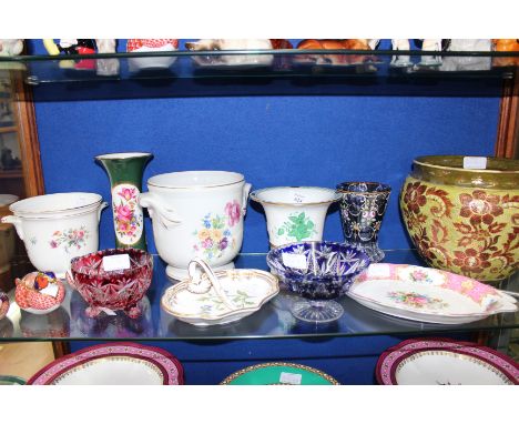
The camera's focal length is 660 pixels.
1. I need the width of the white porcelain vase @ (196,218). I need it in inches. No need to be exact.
Just about 7 inches.
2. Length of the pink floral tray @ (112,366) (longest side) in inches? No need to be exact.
Best guess, 10 inches.
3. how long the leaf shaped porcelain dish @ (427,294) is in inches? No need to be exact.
That's around 10 inches.
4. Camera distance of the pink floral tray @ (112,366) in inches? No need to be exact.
Approximately 44 inches.
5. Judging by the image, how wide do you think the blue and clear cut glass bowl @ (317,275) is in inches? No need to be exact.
It measures about 5 inches.
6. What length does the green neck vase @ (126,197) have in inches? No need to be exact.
About 6 inches.
